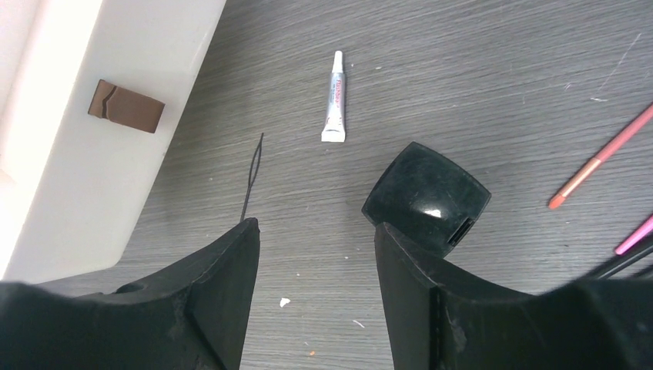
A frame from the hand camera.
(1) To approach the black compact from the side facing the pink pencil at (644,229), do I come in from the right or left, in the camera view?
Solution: right
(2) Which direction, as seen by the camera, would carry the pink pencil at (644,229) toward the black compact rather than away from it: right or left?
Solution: left
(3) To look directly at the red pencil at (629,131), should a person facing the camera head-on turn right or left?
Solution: left
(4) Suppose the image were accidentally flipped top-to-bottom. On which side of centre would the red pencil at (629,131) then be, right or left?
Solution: right
